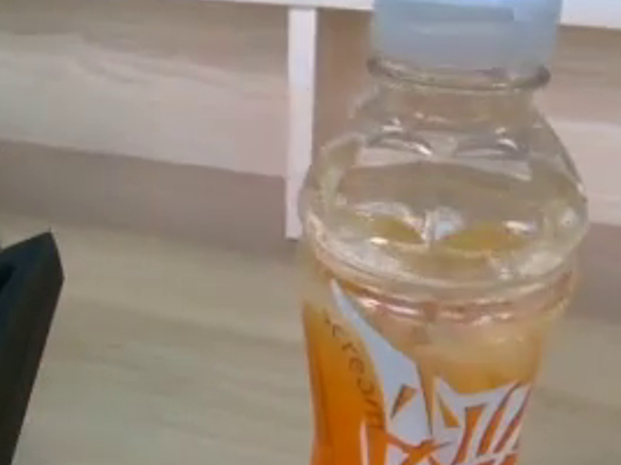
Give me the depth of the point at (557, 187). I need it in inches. It's roughly 5.9 inches from the lens.
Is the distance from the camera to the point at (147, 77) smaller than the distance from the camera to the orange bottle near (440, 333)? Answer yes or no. No.
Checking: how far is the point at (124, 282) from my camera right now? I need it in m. Looks like 0.487 metres.
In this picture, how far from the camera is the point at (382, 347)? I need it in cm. It's about 15.4 centimetres away.
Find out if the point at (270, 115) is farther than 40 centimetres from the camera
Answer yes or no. Yes.
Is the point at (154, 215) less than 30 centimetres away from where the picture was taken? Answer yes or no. No.
